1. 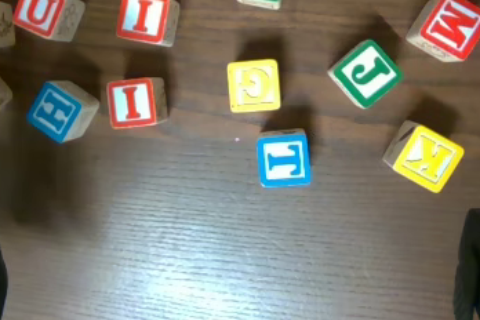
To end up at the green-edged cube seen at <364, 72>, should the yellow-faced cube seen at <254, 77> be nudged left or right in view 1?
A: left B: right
B: right
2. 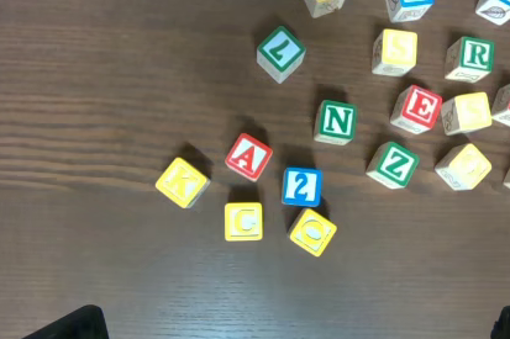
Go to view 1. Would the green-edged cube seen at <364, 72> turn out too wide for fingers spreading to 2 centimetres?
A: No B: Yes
B: Yes
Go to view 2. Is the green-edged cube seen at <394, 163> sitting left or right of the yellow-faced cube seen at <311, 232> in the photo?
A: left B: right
B: right
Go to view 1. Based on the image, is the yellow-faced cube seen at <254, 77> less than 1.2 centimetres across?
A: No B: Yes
A: No
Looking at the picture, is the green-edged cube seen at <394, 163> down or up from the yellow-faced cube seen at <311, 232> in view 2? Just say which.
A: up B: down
A: up
